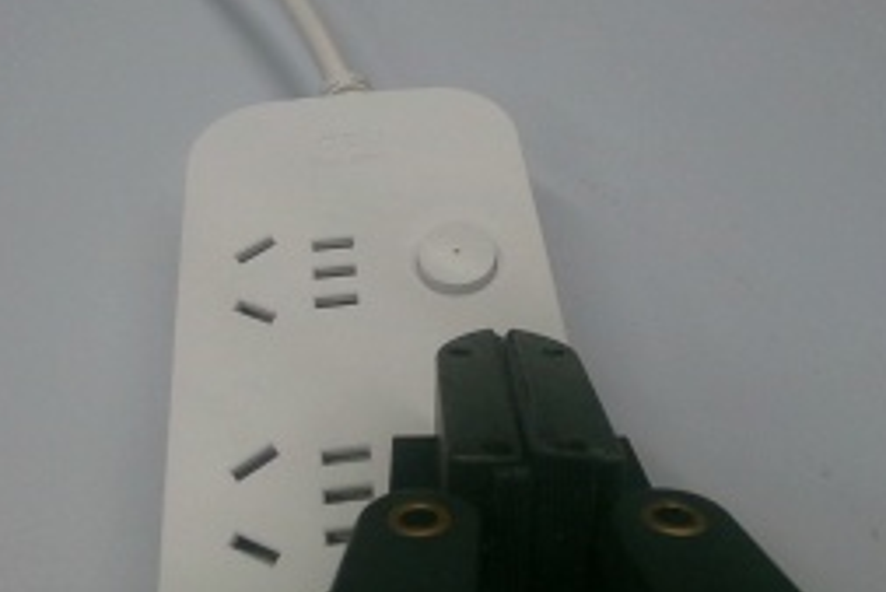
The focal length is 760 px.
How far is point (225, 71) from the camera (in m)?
0.209
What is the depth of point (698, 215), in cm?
18.1
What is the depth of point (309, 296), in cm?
13.2
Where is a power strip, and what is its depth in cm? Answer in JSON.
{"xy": [365, 253], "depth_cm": 13.6}
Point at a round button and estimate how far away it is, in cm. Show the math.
Location: (460, 250)
Edges: (418, 257), (495, 257)
Apparent size = 495 - 418 = 77 px
True size ≈ 1.4 cm
Distance from the camera = focal length · true size / apparent size = 760 · 1.4 / 77 = 13.8 cm
